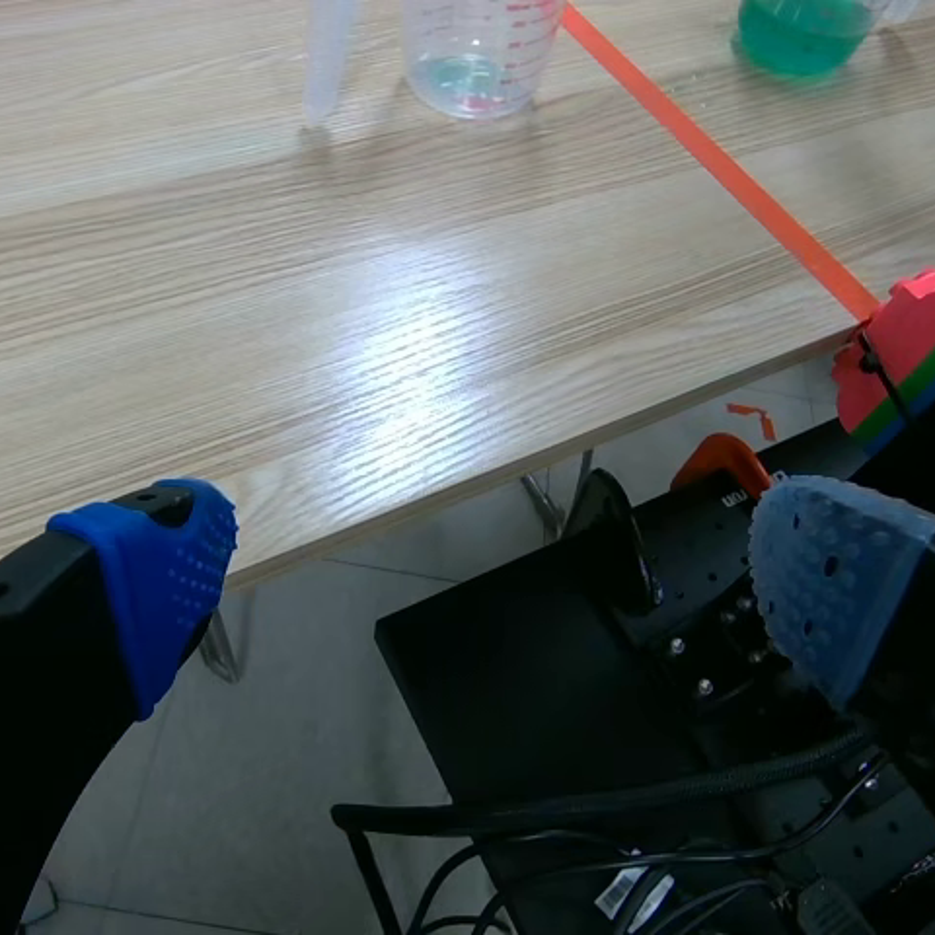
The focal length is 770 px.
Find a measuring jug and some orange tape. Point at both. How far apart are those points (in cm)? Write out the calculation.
Measuring jug: at (476, 53), depth ≈ 37.7 cm
Orange tape: at (762, 205), depth ≈ 39.8 cm
Difference in the image plane ≈ 16.5 cm
Depth difference = 39.8 − 37.7 = 2.1 cm
Total distance = √(difference in the image plane² + depth difference²) = √(16.5² + 2.1²) = 16.6 cm
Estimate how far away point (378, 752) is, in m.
0.925
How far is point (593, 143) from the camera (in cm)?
40.9
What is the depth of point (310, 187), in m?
0.367
